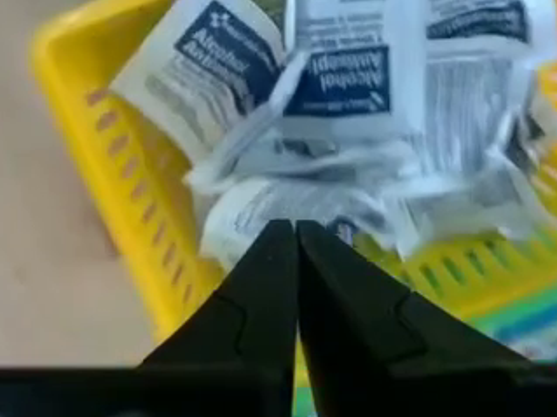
Ignore everything else; how wide is the white packet at 198,77? Answer in cm. Digits only. 4.0
Where along the depth axis is the white packet at 198,77, counting from the camera? Answer in cm. Digits only. 14.7
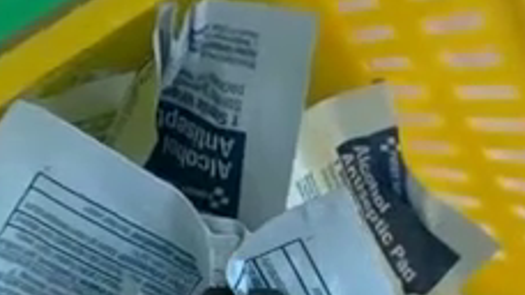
Where along the depth axis is the white packet at 229,114, counting from the camera? Answer in cm. Digits only. 12.9
